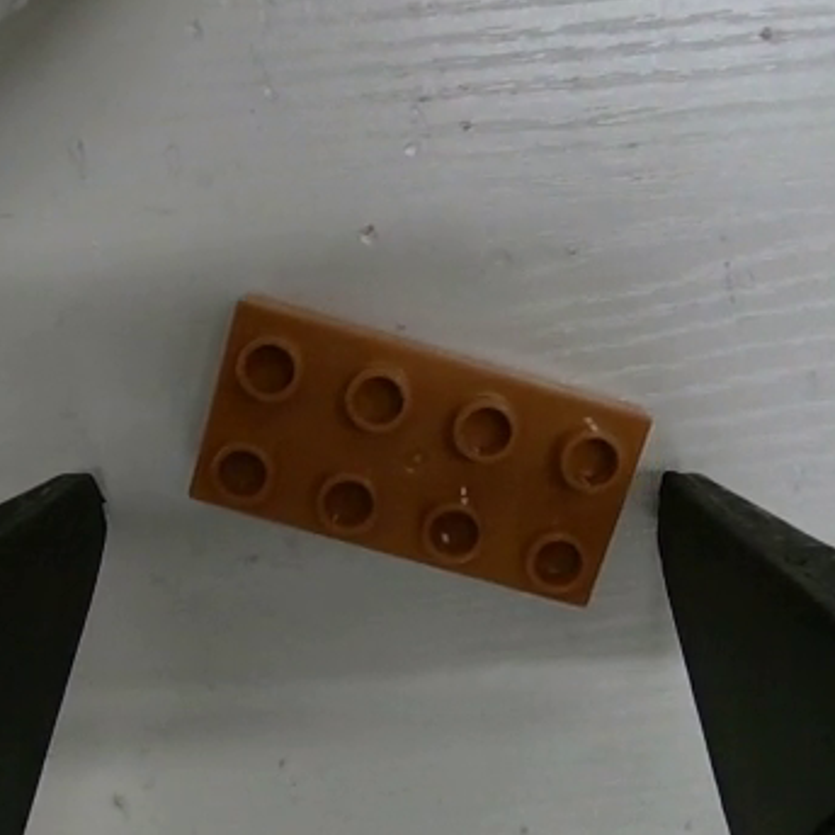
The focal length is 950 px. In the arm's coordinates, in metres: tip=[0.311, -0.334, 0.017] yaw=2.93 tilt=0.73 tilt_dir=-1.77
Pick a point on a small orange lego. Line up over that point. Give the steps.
Small orange lego: at (379, 440)
Spot straight below the gripper: (372, 495)
Offset right in the picture ≈ 0.002 m
Offset up in the picture ≈ 0.011 m
Picture right, in the arm's axes = (cos(yaw), sin(yaw)) = (cos(2.93), sin(2.93)) = (-0.978, 0.210)
Picture up, in the arm's axes = (-sin(yaw), cos(yaw)) = (-0.210, -0.978)
Move = offset right · picture right + offset up · picture up = 0.002 · (-0.978, 0.210) + 0.011 · (-0.210, -0.978) = (-0.004, -0.010) m
Goal = tip + move = (0.311, -0.334) + (-0.004, -0.010) = (0.307, -0.344) m
Distance to move = √((-0.004)² + (-0.010)²) = 0.011 m
Lined up before the move (within 0.02 m)? 0.011 < 0.02, so yes
